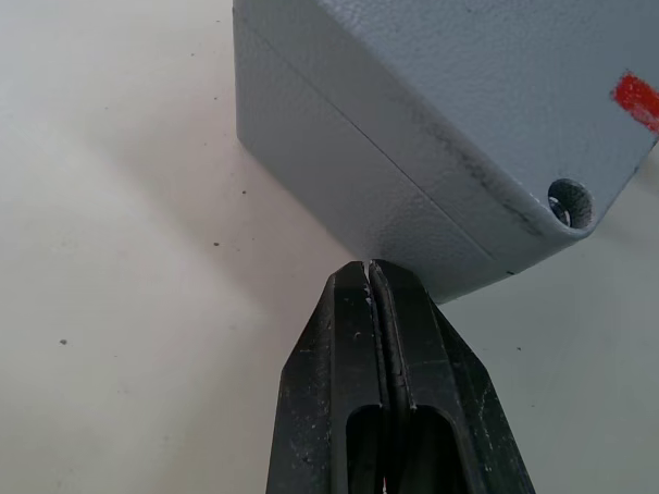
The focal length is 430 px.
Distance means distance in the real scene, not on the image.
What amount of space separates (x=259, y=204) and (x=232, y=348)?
0.04m

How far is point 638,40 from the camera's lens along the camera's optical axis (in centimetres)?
7.2

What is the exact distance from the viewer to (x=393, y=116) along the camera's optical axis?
63 millimetres

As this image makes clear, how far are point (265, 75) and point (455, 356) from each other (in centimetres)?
5.9

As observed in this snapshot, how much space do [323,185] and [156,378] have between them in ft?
0.18

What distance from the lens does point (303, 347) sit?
0.07 m

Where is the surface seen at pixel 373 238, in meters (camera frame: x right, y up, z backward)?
(0.009, 0.002, -0.092)

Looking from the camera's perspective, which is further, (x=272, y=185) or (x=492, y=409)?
(x=272, y=185)

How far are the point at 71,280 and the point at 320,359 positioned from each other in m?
0.07

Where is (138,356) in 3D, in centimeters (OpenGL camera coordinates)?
(-4.3, -2.4, -9.5)

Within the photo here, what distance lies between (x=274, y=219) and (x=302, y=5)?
2.25 inches

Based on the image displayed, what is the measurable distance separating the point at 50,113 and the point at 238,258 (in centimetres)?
6.4

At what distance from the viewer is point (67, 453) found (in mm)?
86

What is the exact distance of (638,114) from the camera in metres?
0.07

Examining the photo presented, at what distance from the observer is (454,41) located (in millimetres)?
61

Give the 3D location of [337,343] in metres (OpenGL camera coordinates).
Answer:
(0.001, -0.015, -0.066)

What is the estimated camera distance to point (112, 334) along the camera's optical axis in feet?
0.31

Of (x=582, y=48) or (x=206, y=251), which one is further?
(x=206, y=251)

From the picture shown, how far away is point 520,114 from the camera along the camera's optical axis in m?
0.06

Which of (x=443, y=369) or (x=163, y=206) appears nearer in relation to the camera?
(x=443, y=369)

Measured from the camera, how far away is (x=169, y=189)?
0.11 m
